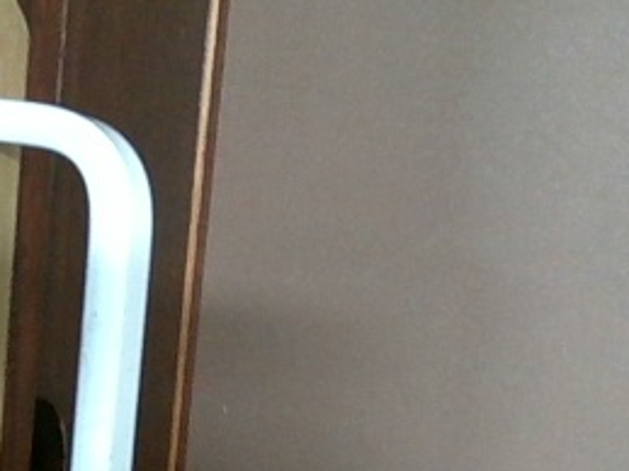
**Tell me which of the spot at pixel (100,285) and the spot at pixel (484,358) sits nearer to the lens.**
the spot at pixel (100,285)

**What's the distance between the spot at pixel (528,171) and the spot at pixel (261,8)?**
around 10.2 cm

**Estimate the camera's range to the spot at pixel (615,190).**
around 29.6 cm

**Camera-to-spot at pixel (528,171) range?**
around 30.1 cm

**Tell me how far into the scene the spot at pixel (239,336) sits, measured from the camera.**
around 32.0 cm

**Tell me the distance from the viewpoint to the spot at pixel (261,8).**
around 31.9 cm

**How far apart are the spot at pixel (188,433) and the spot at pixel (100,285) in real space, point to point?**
around 17.2 cm

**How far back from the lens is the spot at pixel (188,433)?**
around 32.4 cm

